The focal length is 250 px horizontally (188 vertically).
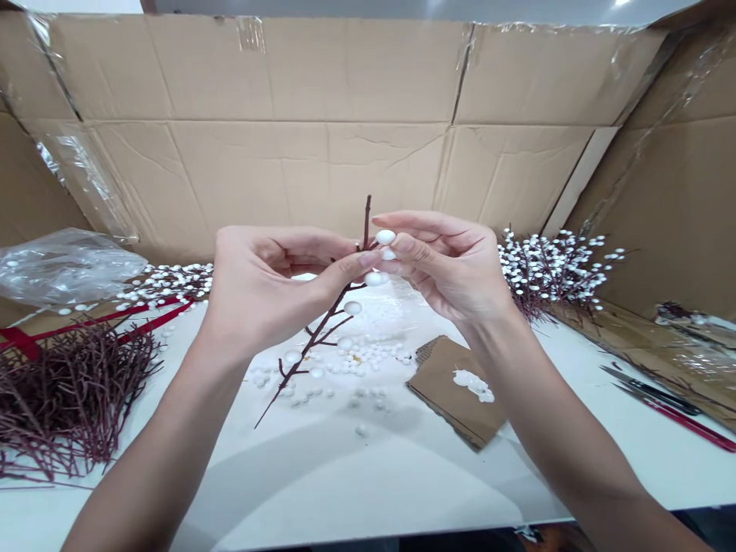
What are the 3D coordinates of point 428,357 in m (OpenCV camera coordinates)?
(0.091, 0.166, 0.389)

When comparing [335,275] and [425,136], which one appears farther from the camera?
[425,136]

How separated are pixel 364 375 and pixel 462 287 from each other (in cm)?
27.9

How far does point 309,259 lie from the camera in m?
0.160

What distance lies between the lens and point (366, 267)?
5.56 inches

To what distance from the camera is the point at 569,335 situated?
0.471 m

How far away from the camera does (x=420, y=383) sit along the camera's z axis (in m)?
0.345

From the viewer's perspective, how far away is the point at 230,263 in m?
0.108

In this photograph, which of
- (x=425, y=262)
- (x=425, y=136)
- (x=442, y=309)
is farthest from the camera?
(x=425, y=136)

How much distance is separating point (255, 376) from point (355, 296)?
24.1 centimetres

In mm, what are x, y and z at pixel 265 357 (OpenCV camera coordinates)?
(-158, 168, 373)

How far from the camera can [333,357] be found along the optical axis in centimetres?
38.1

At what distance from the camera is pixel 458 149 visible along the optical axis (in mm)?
539

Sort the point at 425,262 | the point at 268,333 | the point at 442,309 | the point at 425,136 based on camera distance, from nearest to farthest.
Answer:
the point at 268,333
the point at 425,262
the point at 442,309
the point at 425,136

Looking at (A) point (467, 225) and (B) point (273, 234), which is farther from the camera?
(A) point (467, 225)

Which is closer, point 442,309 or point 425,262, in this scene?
point 425,262

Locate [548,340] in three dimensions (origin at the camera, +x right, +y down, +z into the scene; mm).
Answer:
(310, 148, 458)

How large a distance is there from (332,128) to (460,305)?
540 mm

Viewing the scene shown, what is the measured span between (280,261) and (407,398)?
0.305 metres

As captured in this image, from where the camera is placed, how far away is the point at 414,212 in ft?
0.483

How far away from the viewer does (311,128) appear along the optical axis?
0.478 meters

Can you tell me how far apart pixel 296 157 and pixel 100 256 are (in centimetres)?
49.5

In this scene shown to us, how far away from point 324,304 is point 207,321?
0.056 metres
